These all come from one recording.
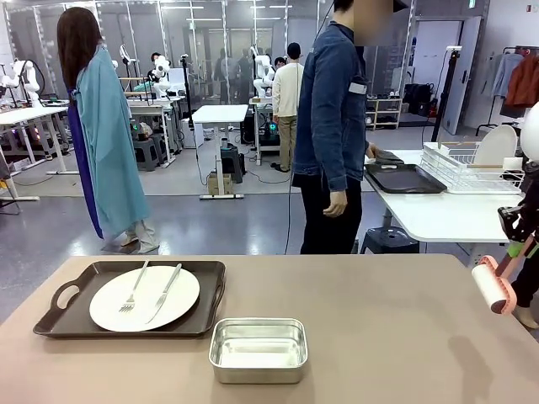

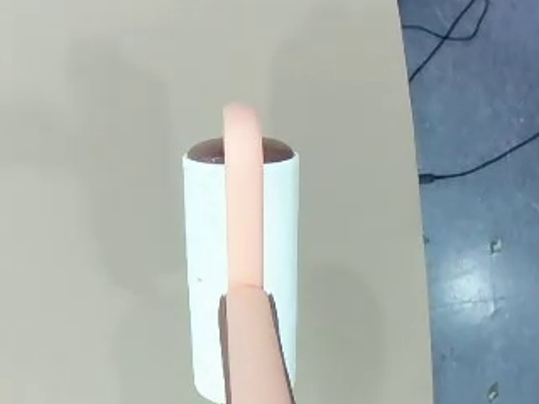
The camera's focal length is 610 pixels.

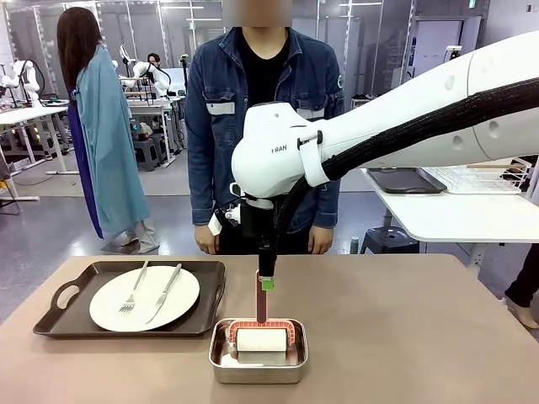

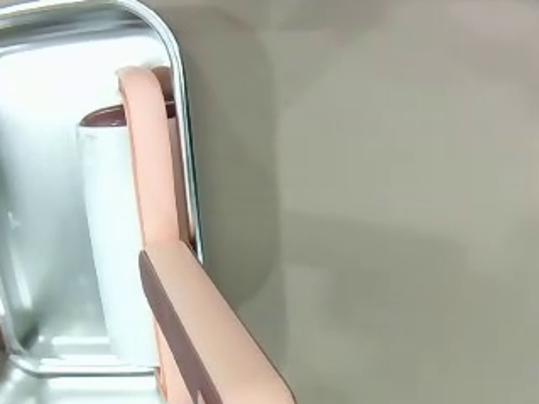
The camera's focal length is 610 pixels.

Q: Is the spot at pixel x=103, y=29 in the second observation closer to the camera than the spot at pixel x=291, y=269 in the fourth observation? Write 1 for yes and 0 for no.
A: 0
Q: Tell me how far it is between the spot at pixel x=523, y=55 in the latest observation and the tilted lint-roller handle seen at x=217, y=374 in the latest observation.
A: Roughly 7.9 inches.
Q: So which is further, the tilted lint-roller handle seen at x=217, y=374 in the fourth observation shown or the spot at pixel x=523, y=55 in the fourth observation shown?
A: The spot at pixel x=523, y=55 in the fourth observation shown.
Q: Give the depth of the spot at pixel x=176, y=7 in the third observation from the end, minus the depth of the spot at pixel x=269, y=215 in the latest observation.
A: 3.3 inches.
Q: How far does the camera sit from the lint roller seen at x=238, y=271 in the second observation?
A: Roughly 7.2 inches.
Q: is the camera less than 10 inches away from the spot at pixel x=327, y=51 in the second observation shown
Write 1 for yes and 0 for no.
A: 0
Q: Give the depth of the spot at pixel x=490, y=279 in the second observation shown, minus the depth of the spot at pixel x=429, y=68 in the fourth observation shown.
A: 38.9 inches.
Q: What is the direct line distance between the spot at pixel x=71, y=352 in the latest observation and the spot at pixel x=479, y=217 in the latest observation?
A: Roughly 8.3 inches.
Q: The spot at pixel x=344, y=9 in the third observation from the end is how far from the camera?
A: Roughly 14.1 inches.
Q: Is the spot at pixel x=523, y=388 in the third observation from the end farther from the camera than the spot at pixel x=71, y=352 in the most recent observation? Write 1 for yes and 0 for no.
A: 1
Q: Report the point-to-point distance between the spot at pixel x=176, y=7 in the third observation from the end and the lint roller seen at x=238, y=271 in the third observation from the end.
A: Roughly 9.0 inches.
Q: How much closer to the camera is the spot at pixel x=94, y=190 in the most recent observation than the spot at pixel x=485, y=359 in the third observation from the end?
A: 40.5 inches.
